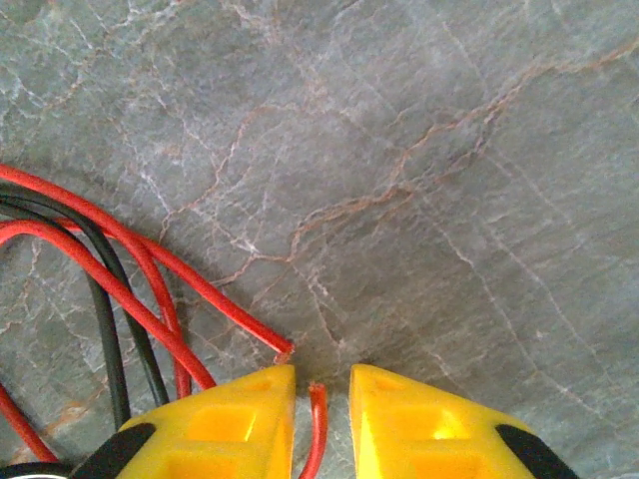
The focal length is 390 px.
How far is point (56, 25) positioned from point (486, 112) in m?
0.098

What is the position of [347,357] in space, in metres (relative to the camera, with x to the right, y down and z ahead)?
(0.006, 0.028, 0.091)

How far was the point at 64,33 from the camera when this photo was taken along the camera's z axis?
90 millimetres

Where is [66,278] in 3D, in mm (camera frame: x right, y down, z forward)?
(-70, 12, 105)

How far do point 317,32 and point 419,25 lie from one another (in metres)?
0.020

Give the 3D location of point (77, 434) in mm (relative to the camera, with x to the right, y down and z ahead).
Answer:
(-75, 60, 117)

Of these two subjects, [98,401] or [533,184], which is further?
[98,401]

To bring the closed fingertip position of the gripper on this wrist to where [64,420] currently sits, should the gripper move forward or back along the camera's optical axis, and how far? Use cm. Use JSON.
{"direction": "forward", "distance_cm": 2.4}

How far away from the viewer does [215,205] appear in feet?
0.297

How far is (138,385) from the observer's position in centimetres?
10.8

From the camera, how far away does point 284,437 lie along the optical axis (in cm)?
7.1

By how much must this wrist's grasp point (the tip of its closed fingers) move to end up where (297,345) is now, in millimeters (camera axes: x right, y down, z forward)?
(-7, -9, 0)

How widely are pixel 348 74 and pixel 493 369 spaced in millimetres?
69

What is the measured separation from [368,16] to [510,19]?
0.026 m

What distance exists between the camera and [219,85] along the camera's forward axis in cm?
8.4

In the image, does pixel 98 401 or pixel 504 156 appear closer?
pixel 504 156

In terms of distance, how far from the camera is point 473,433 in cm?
6.2

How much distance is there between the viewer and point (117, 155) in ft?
0.307

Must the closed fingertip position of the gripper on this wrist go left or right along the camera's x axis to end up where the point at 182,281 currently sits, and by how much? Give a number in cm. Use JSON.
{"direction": "left", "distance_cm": 3.6}

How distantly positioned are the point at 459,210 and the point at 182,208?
0.063m

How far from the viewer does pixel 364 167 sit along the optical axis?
0.265 feet

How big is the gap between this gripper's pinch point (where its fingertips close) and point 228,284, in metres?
0.033

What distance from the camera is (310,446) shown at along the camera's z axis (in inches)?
3.91

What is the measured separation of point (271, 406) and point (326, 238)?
36mm

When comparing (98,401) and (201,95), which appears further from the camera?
(98,401)
